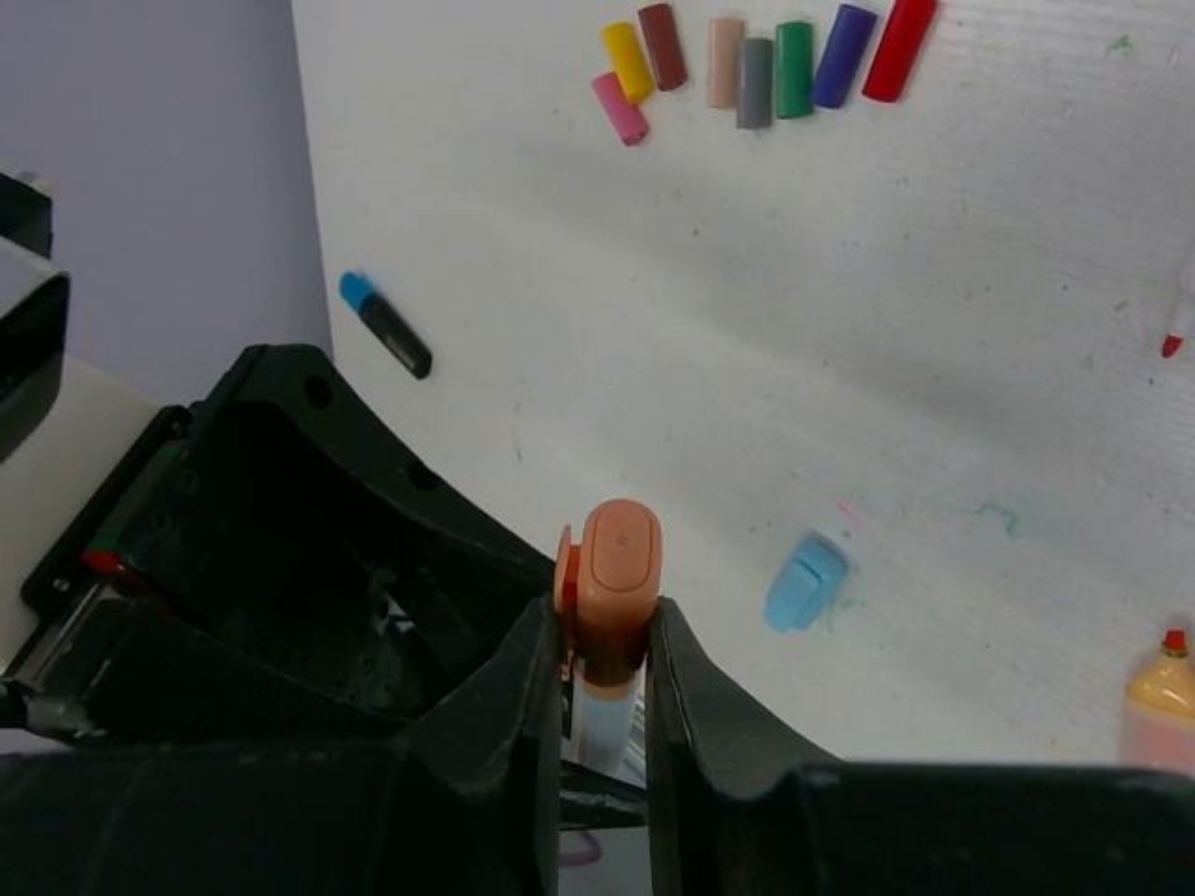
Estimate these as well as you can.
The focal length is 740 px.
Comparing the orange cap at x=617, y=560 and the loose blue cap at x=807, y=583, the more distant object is the loose blue cap.
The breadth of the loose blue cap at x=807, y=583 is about 2.5 cm.
